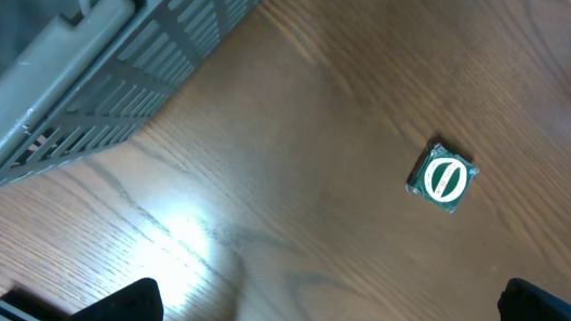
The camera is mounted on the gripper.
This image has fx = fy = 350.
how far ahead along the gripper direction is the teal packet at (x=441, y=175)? 30.0 cm.
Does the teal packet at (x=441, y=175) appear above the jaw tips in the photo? Yes.
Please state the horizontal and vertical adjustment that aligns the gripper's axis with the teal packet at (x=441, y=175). Right: 13.4 cm and down: 10.9 cm.
